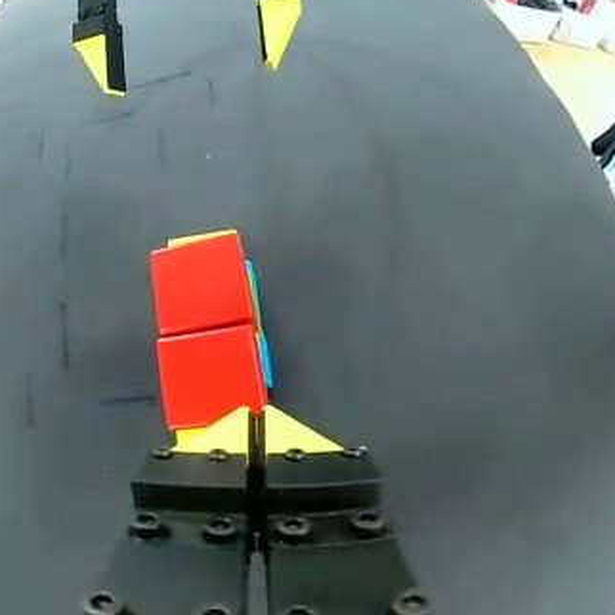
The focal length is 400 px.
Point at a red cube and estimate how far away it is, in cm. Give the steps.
Pixel: (209, 369)
Opposite edges: (161, 386), (261, 369)
Apparent size = sqrt((261 - 161)^2 + (386 - 369)^2) = 101 px
True size ≈ 3.1 cm
Depth = focal length * true size / apparent size = 400 * 3.1 / 101 = 12.3 cm
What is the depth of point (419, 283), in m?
0.243
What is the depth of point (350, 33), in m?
0.342
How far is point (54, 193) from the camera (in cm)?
29.7
